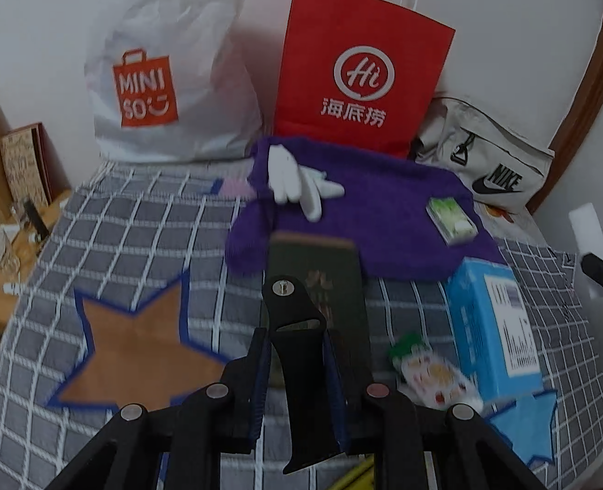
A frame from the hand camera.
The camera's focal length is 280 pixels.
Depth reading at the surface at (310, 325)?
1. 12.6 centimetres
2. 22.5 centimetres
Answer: 1
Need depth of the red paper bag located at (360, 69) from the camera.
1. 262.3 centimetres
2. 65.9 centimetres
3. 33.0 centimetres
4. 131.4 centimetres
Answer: 3
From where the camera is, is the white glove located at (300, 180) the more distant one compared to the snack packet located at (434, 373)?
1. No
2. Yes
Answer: 2
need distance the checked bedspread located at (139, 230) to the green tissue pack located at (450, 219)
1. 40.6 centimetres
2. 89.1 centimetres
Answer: 1
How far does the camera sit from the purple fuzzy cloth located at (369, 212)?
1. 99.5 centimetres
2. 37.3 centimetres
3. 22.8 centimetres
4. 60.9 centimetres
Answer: 2
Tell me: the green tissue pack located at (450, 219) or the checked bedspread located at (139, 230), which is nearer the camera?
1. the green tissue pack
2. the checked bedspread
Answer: 2
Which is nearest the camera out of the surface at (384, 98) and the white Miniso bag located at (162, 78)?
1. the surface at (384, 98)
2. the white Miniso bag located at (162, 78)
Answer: 2
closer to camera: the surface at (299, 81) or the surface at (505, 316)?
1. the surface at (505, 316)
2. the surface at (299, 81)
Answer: 1
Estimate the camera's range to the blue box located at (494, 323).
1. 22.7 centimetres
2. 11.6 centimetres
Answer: 1
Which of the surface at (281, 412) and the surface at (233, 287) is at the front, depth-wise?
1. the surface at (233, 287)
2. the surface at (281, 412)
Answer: 2
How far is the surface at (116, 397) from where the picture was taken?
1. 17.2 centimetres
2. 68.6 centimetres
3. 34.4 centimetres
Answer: 1
